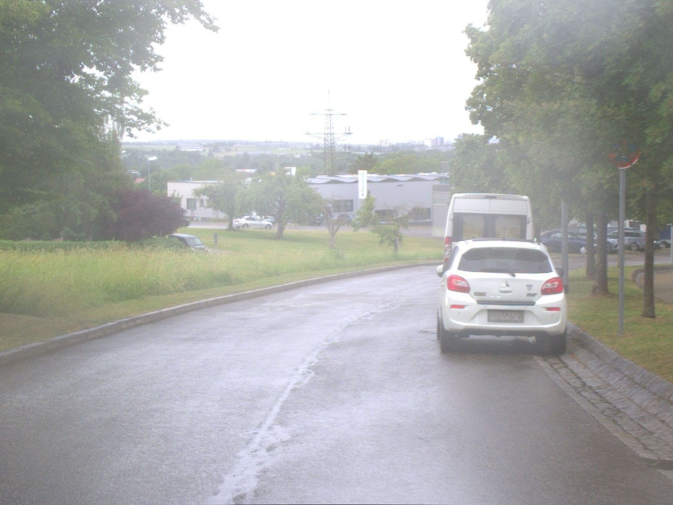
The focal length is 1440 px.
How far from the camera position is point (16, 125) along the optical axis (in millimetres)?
18231

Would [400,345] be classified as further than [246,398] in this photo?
Yes

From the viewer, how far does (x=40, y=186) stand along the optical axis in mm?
20632

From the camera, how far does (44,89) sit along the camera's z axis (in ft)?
60.7

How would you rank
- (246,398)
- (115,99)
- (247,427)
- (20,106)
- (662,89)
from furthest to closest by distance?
1. (115,99)
2. (20,106)
3. (246,398)
4. (662,89)
5. (247,427)

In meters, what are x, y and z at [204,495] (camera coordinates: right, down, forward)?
(-0.79, 1.44, 8.59)

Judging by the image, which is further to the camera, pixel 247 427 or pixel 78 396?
pixel 78 396

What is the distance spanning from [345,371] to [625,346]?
3.46 metres

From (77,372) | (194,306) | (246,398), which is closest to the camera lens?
(246,398)

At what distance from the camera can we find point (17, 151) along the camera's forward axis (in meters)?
19.8

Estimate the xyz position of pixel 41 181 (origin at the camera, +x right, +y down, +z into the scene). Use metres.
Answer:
(-4.15, -0.99, 20.22)

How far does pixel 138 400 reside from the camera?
516 inches

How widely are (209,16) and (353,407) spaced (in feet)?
25.8

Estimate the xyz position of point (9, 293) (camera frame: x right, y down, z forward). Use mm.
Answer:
(-5194, 644, 22829)

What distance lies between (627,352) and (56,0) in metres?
8.25

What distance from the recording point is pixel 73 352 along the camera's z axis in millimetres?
18324

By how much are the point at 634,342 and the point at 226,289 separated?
17.4m

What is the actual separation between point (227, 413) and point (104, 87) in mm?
12426

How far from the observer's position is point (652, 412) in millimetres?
12919

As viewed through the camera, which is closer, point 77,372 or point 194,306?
point 77,372

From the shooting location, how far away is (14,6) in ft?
51.0

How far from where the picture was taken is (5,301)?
22.4 metres

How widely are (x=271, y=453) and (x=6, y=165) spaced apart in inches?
386
